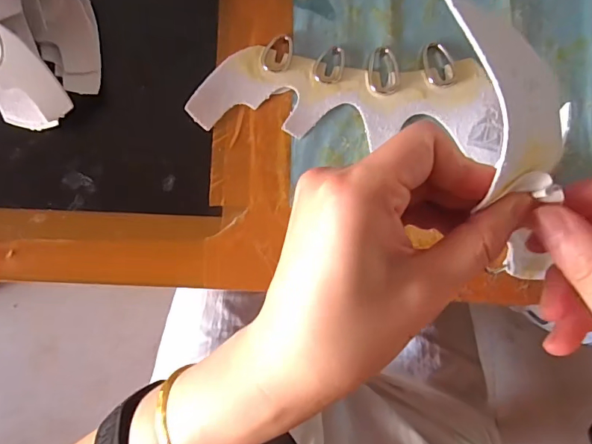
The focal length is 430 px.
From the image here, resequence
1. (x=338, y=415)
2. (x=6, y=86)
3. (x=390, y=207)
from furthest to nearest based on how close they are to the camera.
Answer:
(x=338, y=415) → (x=6, y=86) → (x=390, y=207)

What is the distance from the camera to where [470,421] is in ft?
1.44

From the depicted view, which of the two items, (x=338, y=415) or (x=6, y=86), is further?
(x=338, y=415)

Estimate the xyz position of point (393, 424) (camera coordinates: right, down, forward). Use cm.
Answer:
(8.5, 17.6, 38.4)

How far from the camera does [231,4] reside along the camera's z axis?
0.29 metres

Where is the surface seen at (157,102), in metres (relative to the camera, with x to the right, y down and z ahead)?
(-0.091, -0.079, 0.284)

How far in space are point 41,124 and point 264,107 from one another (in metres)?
0.14

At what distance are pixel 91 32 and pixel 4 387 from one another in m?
0.97

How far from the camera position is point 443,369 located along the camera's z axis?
0.43m

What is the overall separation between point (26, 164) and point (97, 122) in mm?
53

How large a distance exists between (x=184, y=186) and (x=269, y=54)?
103 millimetres

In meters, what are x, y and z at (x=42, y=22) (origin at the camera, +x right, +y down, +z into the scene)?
(-0.161, -0.128, 0.276)

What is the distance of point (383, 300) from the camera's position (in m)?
0.15

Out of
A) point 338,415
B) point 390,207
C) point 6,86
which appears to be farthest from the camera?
point 338,415

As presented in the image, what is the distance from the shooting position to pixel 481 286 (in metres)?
0.26

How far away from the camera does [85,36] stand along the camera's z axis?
0.29m

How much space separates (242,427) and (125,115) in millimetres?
206

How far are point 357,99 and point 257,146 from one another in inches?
2.82

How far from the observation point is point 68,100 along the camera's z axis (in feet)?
0.90

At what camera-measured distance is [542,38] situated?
10.89 inches

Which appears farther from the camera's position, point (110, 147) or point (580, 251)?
point (110, 147)

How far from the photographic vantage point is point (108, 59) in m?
0.29

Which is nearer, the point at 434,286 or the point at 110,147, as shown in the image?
the point at 434,286
